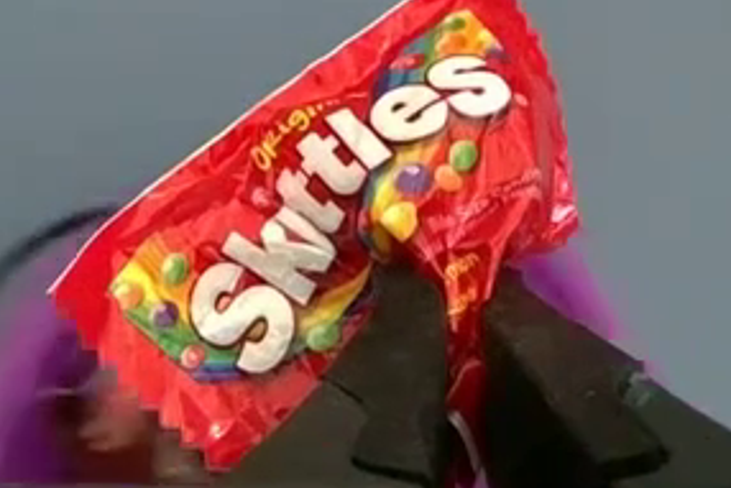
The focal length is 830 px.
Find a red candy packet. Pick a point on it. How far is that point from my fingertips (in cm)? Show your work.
Where the fingertips would meet: pixel (446, 318), depth: about 11.0 cm
Red candy packet: pixel (394, 162), depth: about 10.7 cm
Ahead = object depth - fingertip depth = 10.7 - 11.0 = -0.3 cm
Right of the fingertips: about -0.7 cm
Down from the fingertips: about -2.1 cm
Straight-line distance = sqrt(ahead^2 + right^2 + down^2) = sqrt((-0.3)^2 + (-0.7)^2 + (-2.1)^2) = 2.2 cm
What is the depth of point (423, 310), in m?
0.090
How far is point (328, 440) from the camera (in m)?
0.063
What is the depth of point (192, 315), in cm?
10.9
